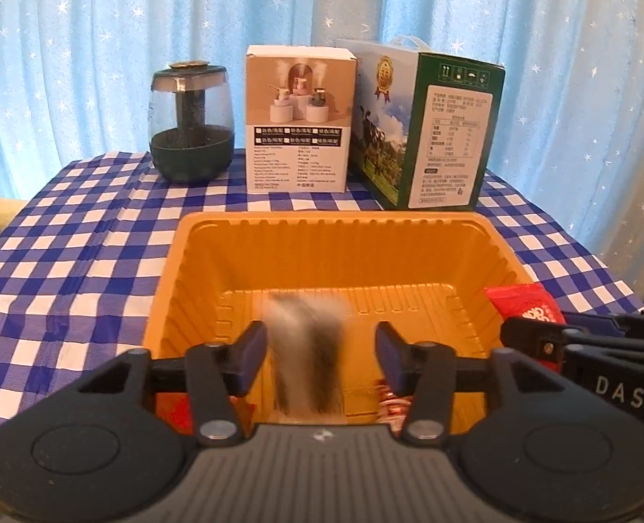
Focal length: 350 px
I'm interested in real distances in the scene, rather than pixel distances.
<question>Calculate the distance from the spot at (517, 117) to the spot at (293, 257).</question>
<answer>67.8 cm</answer>
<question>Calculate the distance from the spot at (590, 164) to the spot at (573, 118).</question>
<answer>13.0 cm</answer>
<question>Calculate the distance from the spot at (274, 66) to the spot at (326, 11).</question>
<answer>24.8 cm</answer>
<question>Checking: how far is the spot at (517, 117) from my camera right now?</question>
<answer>66.3 cm</answer>
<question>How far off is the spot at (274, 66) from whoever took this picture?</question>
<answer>36.7 cm</answer>
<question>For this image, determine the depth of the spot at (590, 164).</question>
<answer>66.5 cm</answer>
